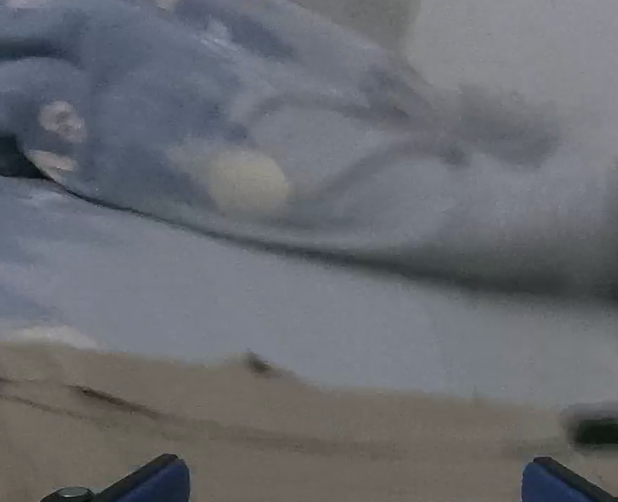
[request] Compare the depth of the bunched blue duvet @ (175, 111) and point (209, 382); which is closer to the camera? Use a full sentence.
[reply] Looking at the bunched blue duvet @ (175, 111) and point (209, 382), what sits nearer the lens is point (209, 382).
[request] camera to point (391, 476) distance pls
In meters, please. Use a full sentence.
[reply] From where the picture was taken, point (391, 476) is about 0.270m away.
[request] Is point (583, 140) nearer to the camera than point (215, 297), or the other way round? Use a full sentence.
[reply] For point (215, 297) versus point (583, 140), closer to the camera is point (215, 297).
